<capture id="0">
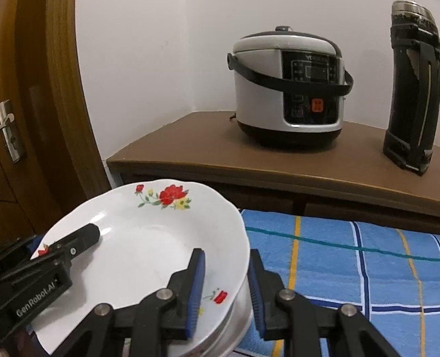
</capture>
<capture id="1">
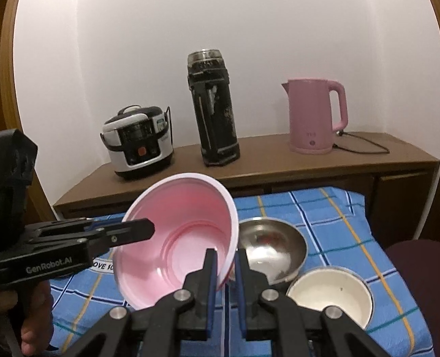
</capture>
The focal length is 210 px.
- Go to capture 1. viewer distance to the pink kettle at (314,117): 547 mm
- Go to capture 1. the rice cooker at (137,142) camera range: 559 mm
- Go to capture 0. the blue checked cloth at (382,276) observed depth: 153 mm
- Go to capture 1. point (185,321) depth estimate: 63 mm
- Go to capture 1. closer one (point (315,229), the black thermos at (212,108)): point (315,229)
